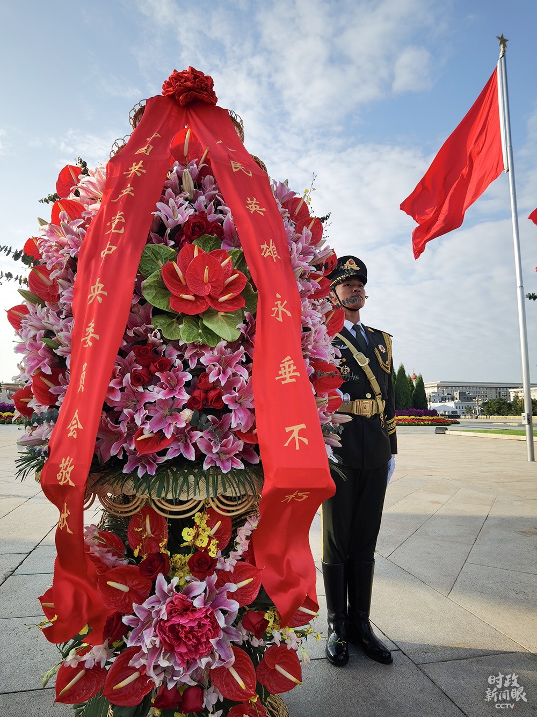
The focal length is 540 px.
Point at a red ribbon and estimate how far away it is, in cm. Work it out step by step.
Location: (105, 337)
Opposite edges: (101, 638), (183, 109)
Apparent size = sqrt((183 - 101)^2 + (638 - 109)^2) = 535 px
True size: about 159.5 cm
Distance = focal length * true size / apparent size = 540 * 159.5 / 535 = 161.0 cm
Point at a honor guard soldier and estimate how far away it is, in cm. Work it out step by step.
Location: (357, 471)
Opposite edges: (346, 663), (363, 261)
Apparent size = sqrt((363 - 346)^2 + (663 - 261)^2) = 402 px
True size: about 198.4 cm
Distance = focal length * true size / apparent size = 540 * 198.4 / 402 = 266.5 cm
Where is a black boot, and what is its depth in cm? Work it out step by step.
Location: (363, 612)
Opposite edges: (355, 560), (371, 659)
Apparent size = sqrt((371 - 355)^2 + (659 - 560)^2) = 100 px
True size: about 47.9 cm
Distance = focal length * true size / apparent size = 540 * 47.9 / 100 = 258.7 cm
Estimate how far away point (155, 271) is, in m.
1.679
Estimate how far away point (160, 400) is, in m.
1.594
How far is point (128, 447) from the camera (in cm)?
158.8
